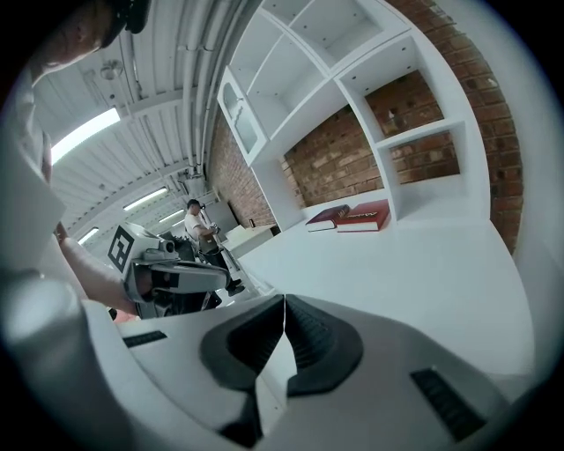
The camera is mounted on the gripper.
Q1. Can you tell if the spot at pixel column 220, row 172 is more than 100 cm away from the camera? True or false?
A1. true

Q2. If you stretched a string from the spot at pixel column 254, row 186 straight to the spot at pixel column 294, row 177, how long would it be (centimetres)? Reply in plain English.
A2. distance from the spot at pixel column 254, row 186 to the spot at pixel column 294, row 177 is roughly 73.7 cm

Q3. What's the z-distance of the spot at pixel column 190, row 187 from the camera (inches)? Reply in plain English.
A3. The z-distance from the camera to the spot at pixel column 190, row 187 is 132.4 in.

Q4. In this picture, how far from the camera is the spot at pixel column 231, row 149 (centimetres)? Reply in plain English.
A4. From where the picture was taken, the spot at pixel column 231, row 149 is about 159.0 cm away.

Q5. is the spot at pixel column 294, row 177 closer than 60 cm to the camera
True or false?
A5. false

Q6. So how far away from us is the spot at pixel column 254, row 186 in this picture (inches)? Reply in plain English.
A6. The spot at pixel column 254, row 186 appears at a camera distance of 62.5 in.

